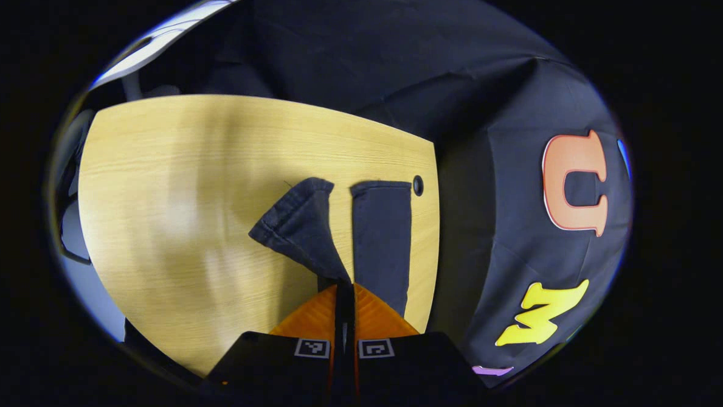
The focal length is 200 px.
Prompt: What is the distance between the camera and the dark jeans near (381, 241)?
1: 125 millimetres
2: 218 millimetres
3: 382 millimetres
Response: 3

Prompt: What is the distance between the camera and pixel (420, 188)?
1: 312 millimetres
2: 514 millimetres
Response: 2

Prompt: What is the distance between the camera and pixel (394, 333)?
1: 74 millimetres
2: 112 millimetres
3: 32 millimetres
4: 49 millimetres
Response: 1

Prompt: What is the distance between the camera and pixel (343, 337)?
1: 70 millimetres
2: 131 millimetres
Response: 1

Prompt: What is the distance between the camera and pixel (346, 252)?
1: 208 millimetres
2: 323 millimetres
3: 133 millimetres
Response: 2

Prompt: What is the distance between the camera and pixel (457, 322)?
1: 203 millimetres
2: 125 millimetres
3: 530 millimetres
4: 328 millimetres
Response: 3

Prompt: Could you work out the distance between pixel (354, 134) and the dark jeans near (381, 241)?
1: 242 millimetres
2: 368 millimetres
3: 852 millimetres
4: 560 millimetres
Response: 1

